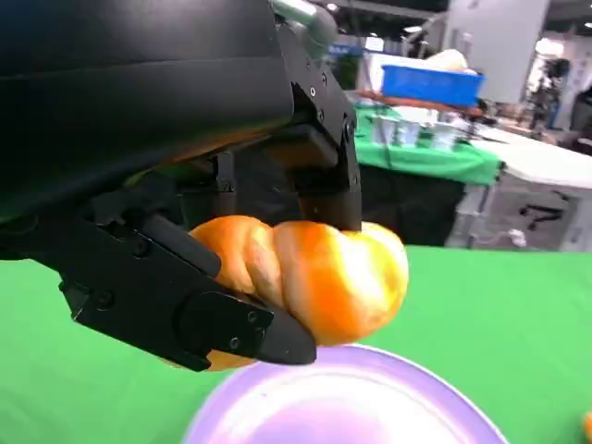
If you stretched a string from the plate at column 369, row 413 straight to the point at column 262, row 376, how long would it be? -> 8.1 centimetres
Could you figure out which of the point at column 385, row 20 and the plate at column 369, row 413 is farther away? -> the point at column 385, row 20
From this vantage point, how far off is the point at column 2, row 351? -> 28.5 centimetres
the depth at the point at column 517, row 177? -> 93.2 centimetres
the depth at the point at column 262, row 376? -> 26.7 centimetres
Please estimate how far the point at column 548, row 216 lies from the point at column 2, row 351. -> 360.0 centimetres
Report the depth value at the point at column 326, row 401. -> 26.5 centimetres
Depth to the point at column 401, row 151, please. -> 83.0 centimetres
